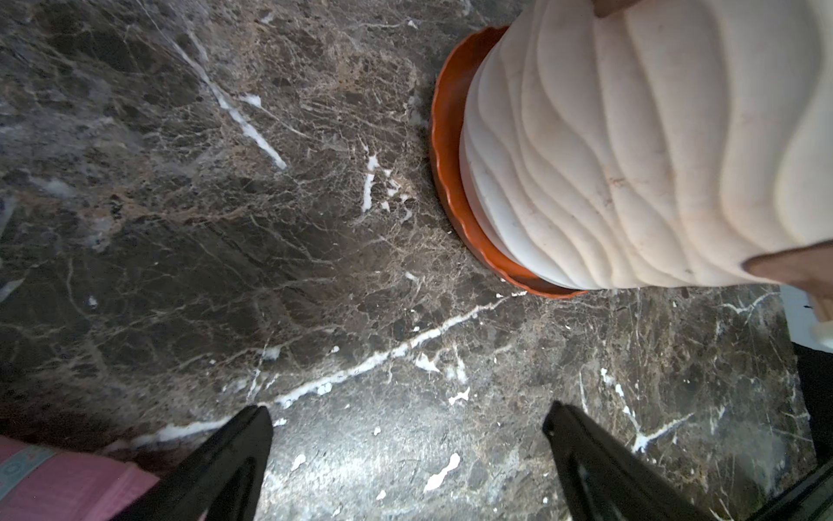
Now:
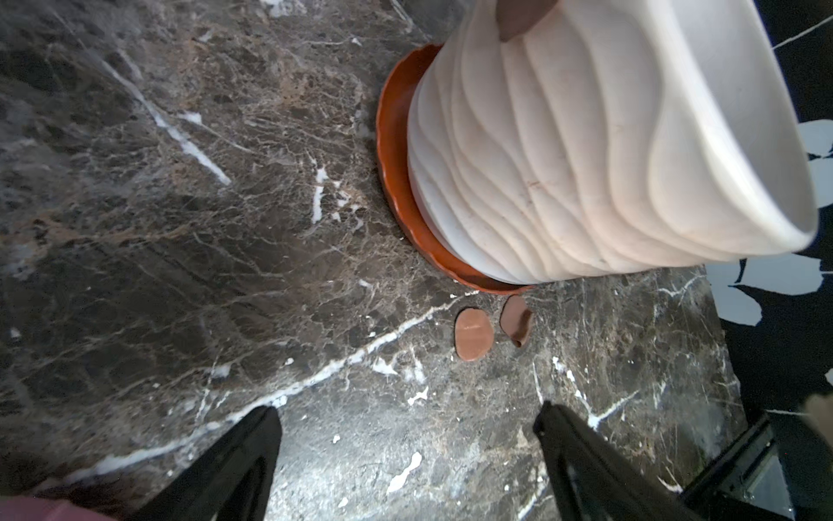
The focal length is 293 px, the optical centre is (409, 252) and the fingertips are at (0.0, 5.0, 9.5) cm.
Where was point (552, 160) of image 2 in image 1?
[646, 155]
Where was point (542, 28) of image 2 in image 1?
[652, 1]
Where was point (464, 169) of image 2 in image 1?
[530, 162]
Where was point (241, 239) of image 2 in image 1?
[294, 224]
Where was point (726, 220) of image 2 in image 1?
out of view
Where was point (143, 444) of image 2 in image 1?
[200, 417]
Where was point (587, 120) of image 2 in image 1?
[701, 109]
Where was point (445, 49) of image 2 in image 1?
[513, 30]
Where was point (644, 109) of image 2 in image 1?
[787, 96]
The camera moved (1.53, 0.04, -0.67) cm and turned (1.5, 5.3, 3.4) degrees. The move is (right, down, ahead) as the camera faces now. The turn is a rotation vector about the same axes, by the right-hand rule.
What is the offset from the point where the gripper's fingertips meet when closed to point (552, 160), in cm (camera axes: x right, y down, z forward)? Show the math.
In image 1: (646, 155)
Lens distortion: small
With the camera's turn undone = (646, 155) rotated by (-1.5, -5.3, -3.4) degrees = (597, 157)
Disparity in x = 597 - 552 = 45 px
Pixels from centre = 597 - 409 = 188 px
Depth = (focal length · move right - pixels from centre · move ahead) / disparity = (293 · 1.53 - 188 · (-0.67)) / 45 = (448.29 - (-125.96)) / 45 = 574.25 / 45 = 12.8 cm
Right of the camera ≈ 6.3 cm
Down from the camera ≈ -3.8 cm
From the fingertips = (right, down, depth) - fingertips = (6.3, -3.8, 12.8) - (0.0, 5.0, 9.5) = (6.3, -8.8, 3.3) cm
If I closed now, would that point be between the fingertips? no
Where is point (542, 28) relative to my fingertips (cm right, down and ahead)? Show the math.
In image 1: (652, 1)
Lens distortion: small
With the camera's turn undone = (652, 1) rotated by (-1.5, -5.3, -3.4) degrees = (592, 18)
Disparity in x = 592 - 542 = 50 px
Pixels from centre = 592 - 409 = 183 px
Depth = (focal length · move right - pixels from centre · move ahead) / disparity = (293 · 1.53 - 183 · (-0.67)) / 50 = (448.29 - (-122.61)) / 50 = 570.9 / 50 = 11.4 cm
Right of the camera ≈ 5.2 cm
Down from the camera ≈ -8.2 cm
From the fingertips = (right, down, depth) - fingertips = (5.2, -8.2, 11.4) - (0.0, 5.0, 9.5) = (5.2, -13.2, 1.9) cm
If I closed now, would that point be between the fingertips? no
